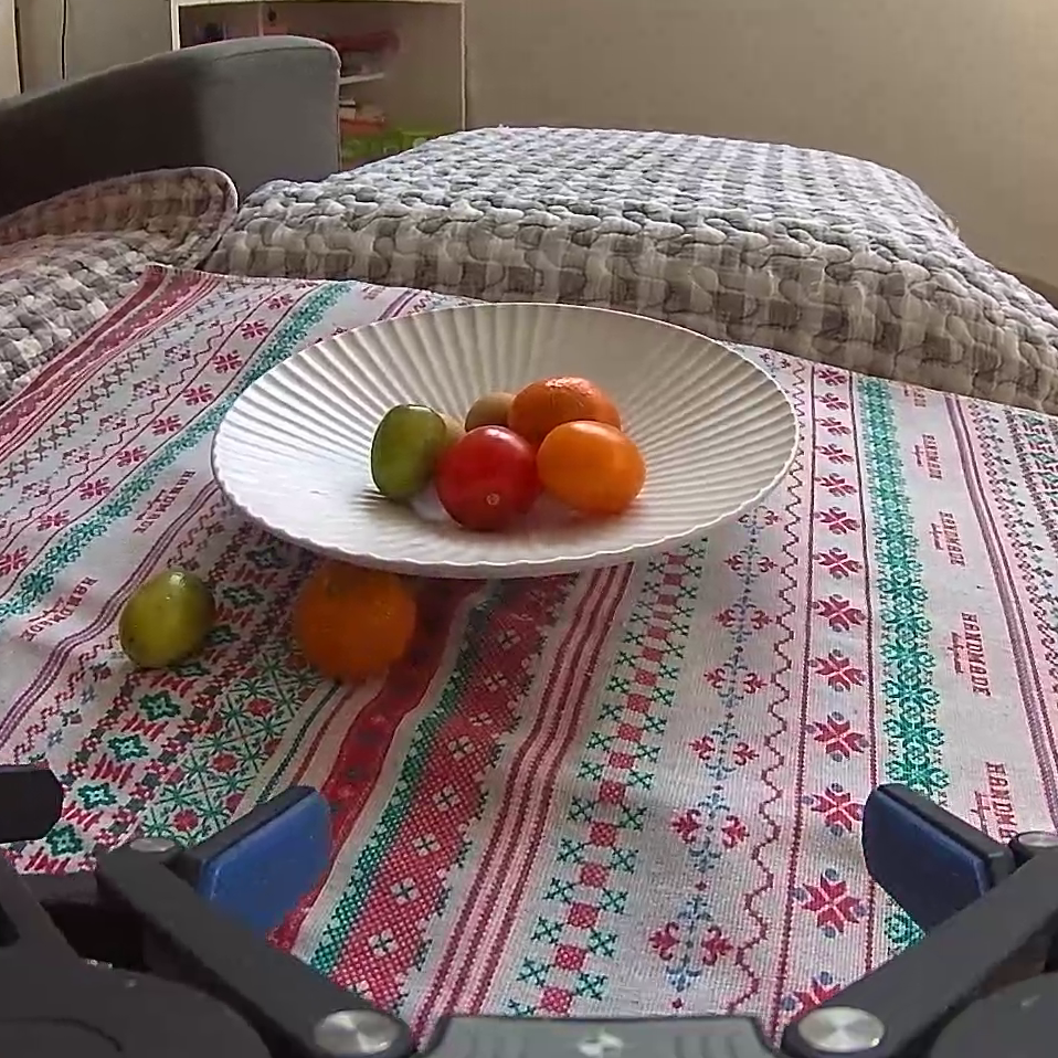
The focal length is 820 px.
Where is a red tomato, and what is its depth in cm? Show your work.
Pixel: (485, 476)
Edges: (452, 518), (522, 440)
Apparent size = √((522 - 452)² + (518 - 440)²) = 105 px
True size ≈ 3.6 cm
Distance = focal length × true size / apparent size = 820 × 3.6 / 105 = 28.1 cm
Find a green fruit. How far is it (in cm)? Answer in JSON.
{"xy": [165, 616], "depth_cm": 22.5}
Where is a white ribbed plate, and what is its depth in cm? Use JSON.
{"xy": [693, 393], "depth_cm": 33.0}
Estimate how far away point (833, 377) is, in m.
0.414
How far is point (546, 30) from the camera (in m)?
1.608
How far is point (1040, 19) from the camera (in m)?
1.288
